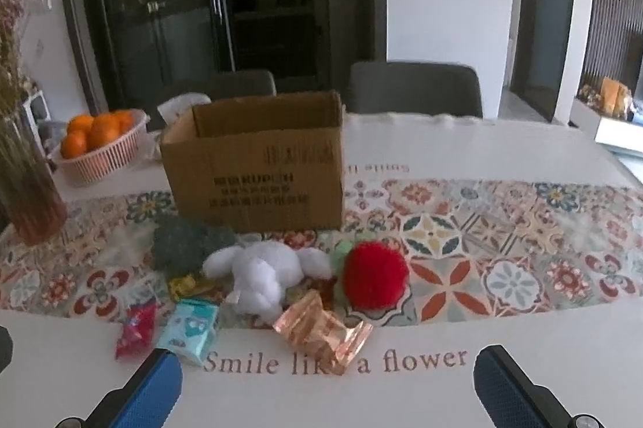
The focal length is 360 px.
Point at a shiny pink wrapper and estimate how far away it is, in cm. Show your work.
Location: (322, 334)
Edge pixels: (291, 305), (357, 355)
Size in pixels = √((357 - 291)² + (355 - 305)²) = 83 px
Physical size ≈ 8.4 cm
Distance from the camera = focal length × physical size / size in pixels = 360 × 8.4 / 83 = 36.4 cm
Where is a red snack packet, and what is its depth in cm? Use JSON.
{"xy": [135, 330], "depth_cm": 34.4}
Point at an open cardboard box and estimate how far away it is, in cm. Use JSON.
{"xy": [258, 169], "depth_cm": 42.3}
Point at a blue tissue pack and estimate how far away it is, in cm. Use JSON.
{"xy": [190, 331], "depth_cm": 34.4}
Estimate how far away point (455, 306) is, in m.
0.387
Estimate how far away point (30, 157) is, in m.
0.452
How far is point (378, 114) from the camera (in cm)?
83.2
